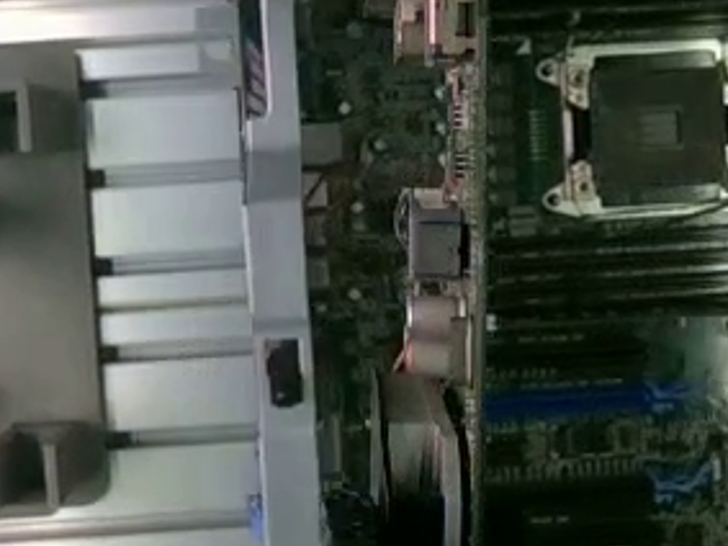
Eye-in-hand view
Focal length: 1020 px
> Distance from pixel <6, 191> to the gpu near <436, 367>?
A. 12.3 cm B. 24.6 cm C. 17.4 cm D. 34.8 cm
D.
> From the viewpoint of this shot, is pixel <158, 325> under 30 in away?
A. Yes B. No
A.
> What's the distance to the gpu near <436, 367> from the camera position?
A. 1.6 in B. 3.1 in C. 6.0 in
C.
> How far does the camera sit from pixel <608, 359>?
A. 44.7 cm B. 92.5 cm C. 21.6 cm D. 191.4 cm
A.
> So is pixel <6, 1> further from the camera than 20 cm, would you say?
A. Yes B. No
A.
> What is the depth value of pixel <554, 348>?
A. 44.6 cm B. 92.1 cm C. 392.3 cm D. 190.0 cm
A.
